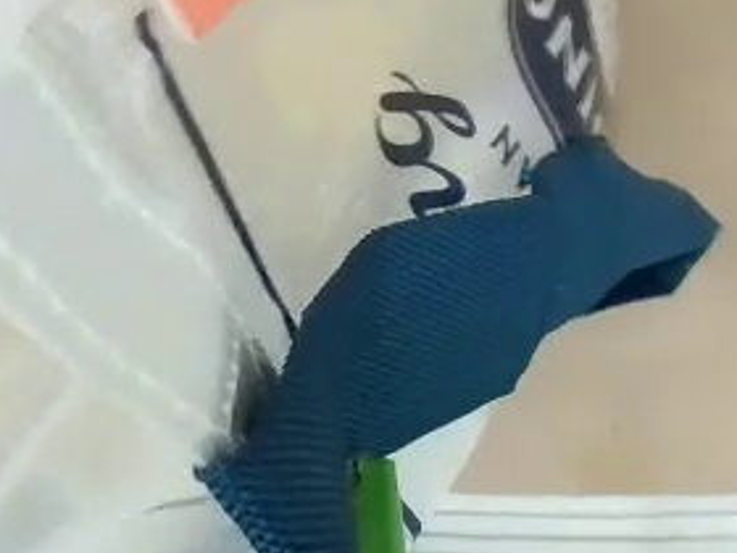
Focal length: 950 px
Prompt: Which lies at a shorter distance from the camera: the surface at [654, 109] or the surface at [564, 409]?
(1) the surface at [654, 109] (2) the surface at [564, 409]
Response: 1

Prompt: What's the distance between the surface at [654, 109] and the surface at [725, 193]?
(1) 24 mm (2) 49 mm
Response: 2

Prompt: The surface at [733, 433] or the surface at [725, 193], farther from camera?
(1) the surface at [733, 433] (2) the surface at [725, 193]
Response: 1

Prompt: how far the surface at [540, 398] from the surface at [606, 443]
(1) 112 mm (2) 174 mm (3) 46 mm (4) 72 mm
Response: 3

Prompt: Which is nearer to us in this shot, the surface at [622, 520] or the surface at [540, 398]?
(1) the surface at [622, 520] (2) the surface at [540, 398]
Response: 2

